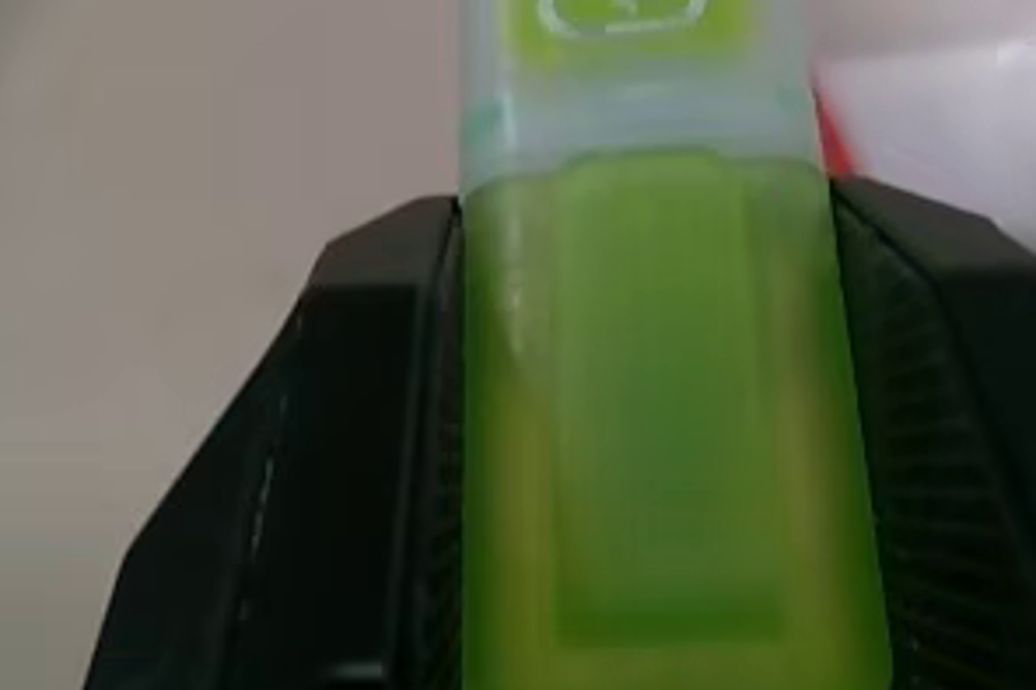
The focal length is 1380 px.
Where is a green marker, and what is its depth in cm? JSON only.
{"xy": [670, 548], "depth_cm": 7.9}
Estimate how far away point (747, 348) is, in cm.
8.4
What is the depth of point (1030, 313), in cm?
7.3
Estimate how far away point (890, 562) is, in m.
0.08
